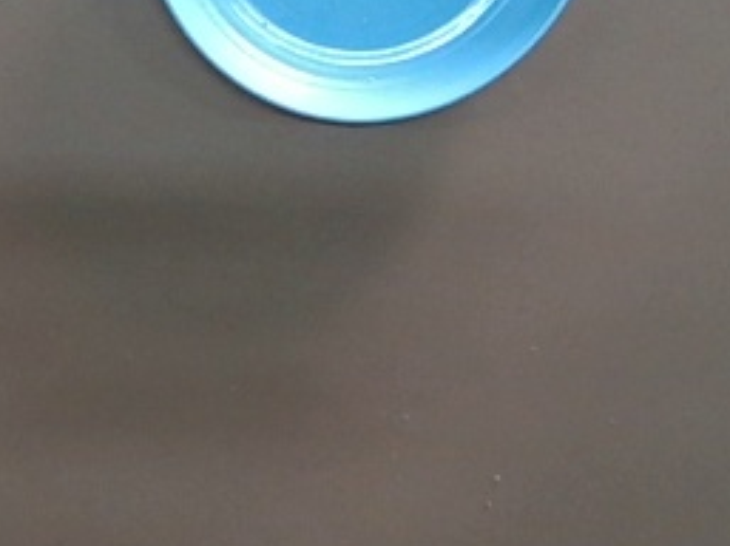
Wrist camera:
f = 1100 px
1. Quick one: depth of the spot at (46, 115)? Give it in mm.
Depth: 516 millimetres.
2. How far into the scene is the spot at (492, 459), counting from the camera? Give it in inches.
Maybe 23.6 inches.
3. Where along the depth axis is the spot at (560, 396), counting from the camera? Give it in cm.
59.3 centimetres or so.
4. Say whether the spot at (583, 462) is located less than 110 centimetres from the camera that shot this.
Yes.
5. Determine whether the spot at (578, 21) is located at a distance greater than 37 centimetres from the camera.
Yes.
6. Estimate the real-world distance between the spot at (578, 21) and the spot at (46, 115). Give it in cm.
Looks like 25.3 centimetres.
